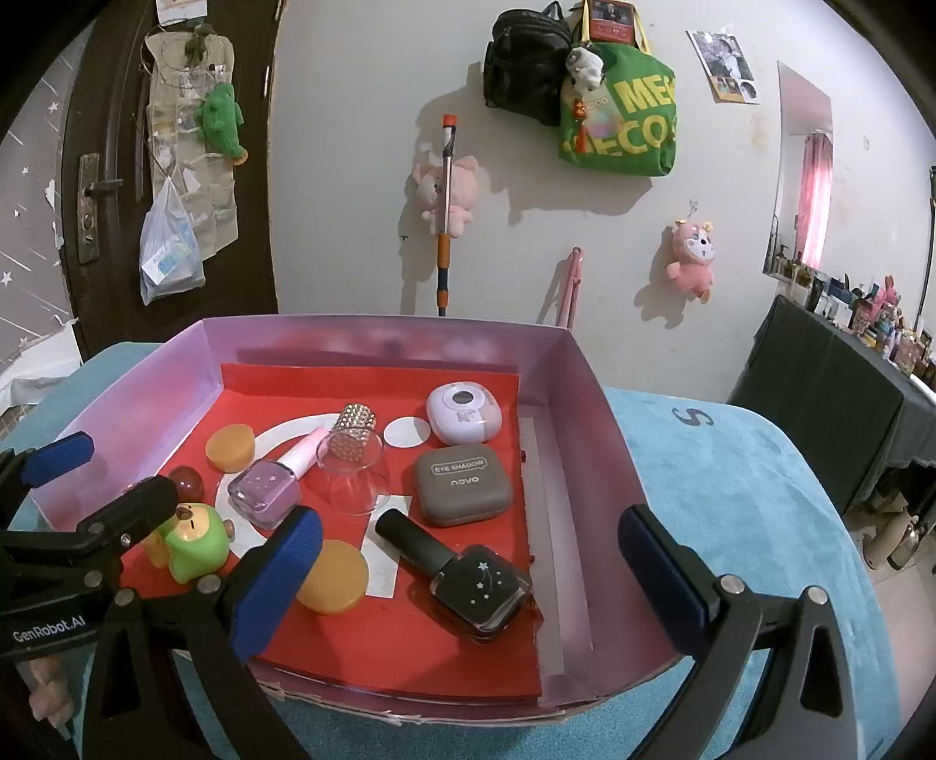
- the brown eyeshadow case located at (x=463, y=484) width, estimated: 2 in.
- farther target (the brown eyeshadow case located at (x=463, y=484), the white compact): The white compact.
- more distant: the teal cloth or the black polish bottle: The teal cloth.
